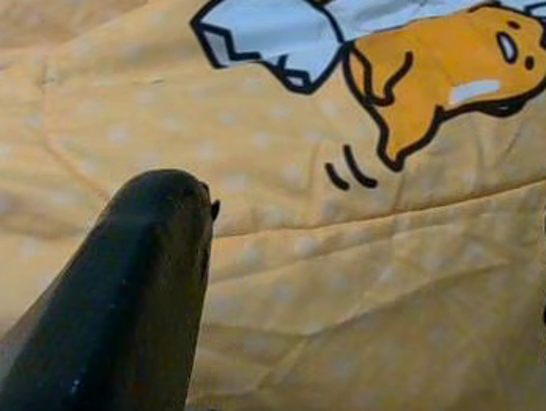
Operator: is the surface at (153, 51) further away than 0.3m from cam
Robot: yes
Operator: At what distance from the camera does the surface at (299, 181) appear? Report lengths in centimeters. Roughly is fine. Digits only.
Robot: 35
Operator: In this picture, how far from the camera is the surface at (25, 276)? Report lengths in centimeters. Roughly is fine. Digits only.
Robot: 32
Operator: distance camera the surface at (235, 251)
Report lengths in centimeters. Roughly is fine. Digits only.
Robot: 33
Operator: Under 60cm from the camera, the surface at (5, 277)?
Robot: yes
